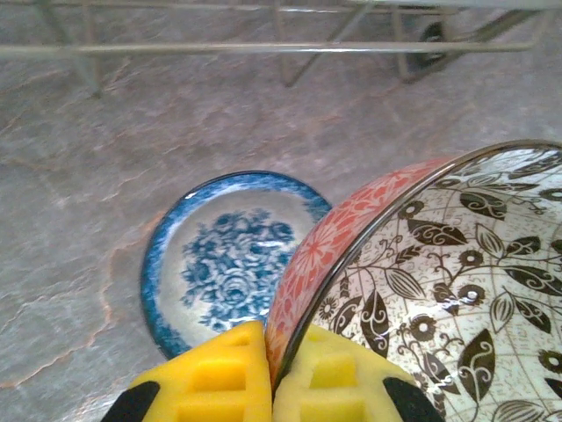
The picture puts the point at [211, 218] at a depth of 212 millimeters.
The camera is separated from the point at [356, 214] by 72 millimeters.
The point at [241, 141] is at a depth of 240 millimeters.
The distance of the point at [241, 141] from the point at [356, 214] is about 180 millimeters.
The estimated depth of the point at [287, 64] from the camera is 253 millimeters.
The camera depth at the point at [427, 325] is 137 millimeters.
